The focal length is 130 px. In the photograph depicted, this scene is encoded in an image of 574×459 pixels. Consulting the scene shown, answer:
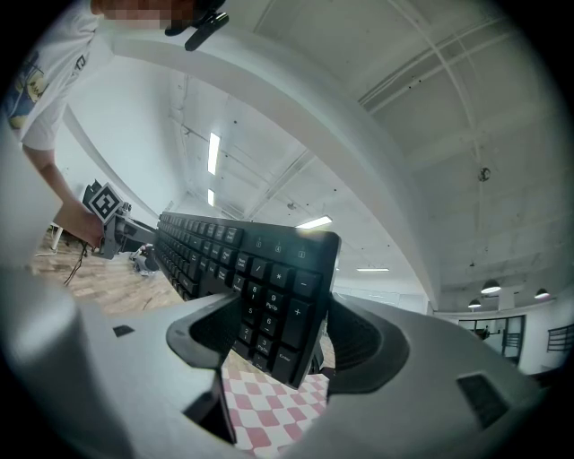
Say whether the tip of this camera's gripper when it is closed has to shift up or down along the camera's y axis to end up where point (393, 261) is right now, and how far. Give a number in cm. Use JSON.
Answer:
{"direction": "down", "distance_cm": 133.8}

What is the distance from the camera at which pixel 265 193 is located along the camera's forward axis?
3.897 metres

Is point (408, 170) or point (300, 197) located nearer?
point (408, 170)

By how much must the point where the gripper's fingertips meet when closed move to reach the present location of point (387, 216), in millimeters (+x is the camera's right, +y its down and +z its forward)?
(992, -157, 1054)

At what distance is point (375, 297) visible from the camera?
464.9 centimetres

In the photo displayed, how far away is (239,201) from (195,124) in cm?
295.8

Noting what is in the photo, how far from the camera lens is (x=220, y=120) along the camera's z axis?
2.167 m

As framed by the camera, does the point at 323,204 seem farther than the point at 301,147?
Yes

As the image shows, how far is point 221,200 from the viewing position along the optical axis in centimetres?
541.7

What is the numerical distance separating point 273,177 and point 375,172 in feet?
8.498

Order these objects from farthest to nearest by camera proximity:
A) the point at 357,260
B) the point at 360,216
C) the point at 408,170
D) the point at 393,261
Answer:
the point at 357,260
the point at 393,261
the point at 360,216
the point at 408,170

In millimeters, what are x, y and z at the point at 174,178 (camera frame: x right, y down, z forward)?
(-3891, -1672, 3777)

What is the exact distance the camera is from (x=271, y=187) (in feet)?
11.661

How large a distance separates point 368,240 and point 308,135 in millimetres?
4463

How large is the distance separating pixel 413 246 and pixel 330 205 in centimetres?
241.9

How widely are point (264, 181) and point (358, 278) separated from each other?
6068mm

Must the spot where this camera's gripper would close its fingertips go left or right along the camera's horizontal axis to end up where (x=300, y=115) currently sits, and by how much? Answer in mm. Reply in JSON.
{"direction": "right", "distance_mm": 95}

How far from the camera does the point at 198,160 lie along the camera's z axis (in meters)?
3.390

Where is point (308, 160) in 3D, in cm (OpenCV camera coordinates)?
(42.2, -126.2, 242.7)

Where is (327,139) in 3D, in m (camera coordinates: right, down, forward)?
(0.272, -0.584, 0.794)

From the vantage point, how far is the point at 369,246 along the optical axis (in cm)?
454.6

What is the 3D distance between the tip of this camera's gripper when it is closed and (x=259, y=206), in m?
4.740

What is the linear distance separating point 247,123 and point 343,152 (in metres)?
2.212

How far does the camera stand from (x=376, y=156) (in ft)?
4.831

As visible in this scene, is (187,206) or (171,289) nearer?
(171,289)

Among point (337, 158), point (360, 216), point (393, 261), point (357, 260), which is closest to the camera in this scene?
point (337, 158)

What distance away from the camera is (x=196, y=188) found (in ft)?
16.090
